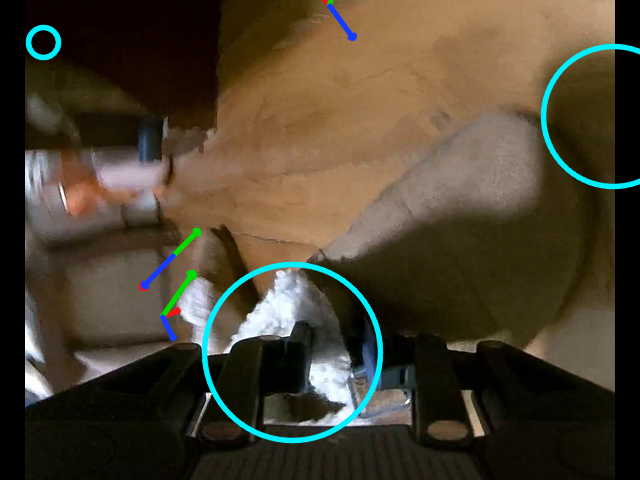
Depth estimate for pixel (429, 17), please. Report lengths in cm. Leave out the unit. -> 19.2
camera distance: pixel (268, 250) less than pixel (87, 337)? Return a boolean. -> True
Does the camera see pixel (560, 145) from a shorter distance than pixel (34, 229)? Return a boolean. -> True
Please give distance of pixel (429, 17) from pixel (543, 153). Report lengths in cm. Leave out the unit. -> 11.9
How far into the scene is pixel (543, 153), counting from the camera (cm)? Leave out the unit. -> 12.8
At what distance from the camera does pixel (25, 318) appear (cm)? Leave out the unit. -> 74.0
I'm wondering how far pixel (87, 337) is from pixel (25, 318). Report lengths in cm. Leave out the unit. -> 43.0
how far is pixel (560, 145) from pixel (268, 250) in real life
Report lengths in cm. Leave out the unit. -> 36.3
